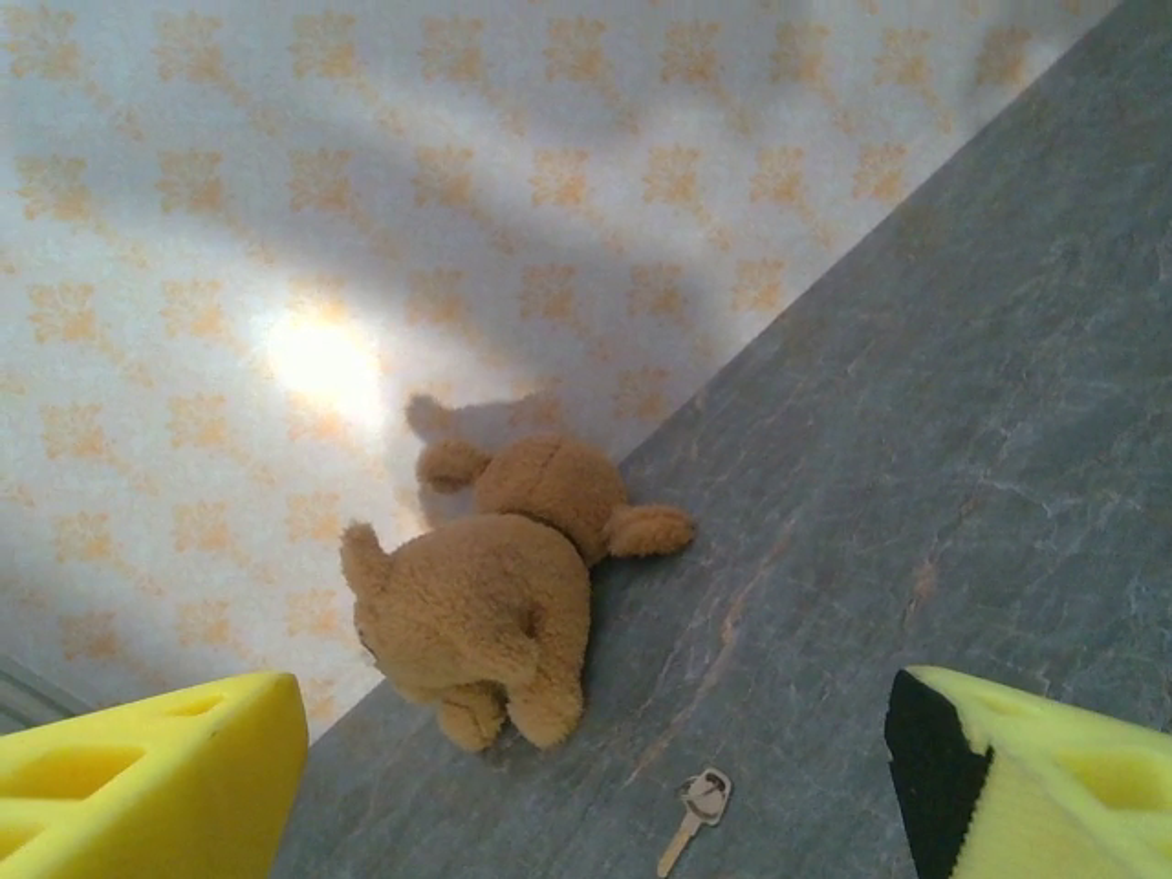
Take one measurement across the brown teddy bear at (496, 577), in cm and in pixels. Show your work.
True span ≈ 22.3 cm
Opposite edges: (408, 699), (592, 448)
Span in pixels = √((592 - 408)² + (699 - 448)²) = 311 px
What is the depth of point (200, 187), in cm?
54.3
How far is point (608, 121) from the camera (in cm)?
58.1
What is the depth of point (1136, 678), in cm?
25.0
